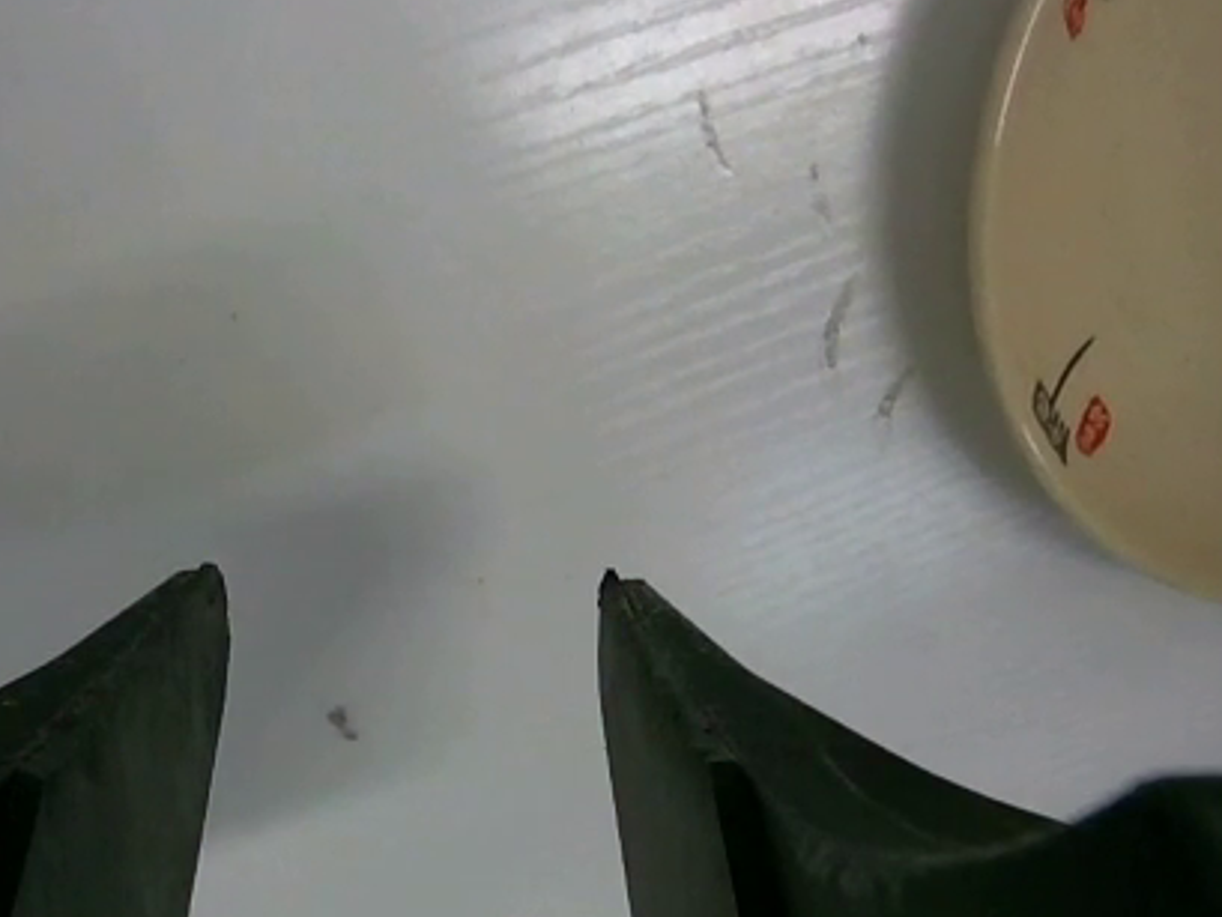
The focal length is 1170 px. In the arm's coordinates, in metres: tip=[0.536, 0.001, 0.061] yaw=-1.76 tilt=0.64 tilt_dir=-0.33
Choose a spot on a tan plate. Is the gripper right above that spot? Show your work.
Tan plate: at (1193, 153)
Spot straight below the gripper: (395, 505)
Offset right in the image ≈ 0.130 m
Offset up in the image ≈ 0.055 m
Image right, in the arm's axes = (cos(yaw), sin(yaw)) = (cos(-1.76), sin(-1.76)) = (-0.188, -0.982)
Image up, in the arm's axes = (-sin(yaw), cos(yaw)) = (0.982, -0.188)
Move = offset right × image right + offset up × image up = 0.130 × (-0.188, -0.982) + 0.055 × (0.982, -0.188) = (0.030, -0.138) m
Goal = tip + move = (0.536, 0.001) + (0.030, -0.138) = (0.566, -0.137) m
Length of the move = √(0.030² + (-0.138)²) = 0.141 m
Lined up (within 0.02 m)? 0.141 ≥ 0.02, so no
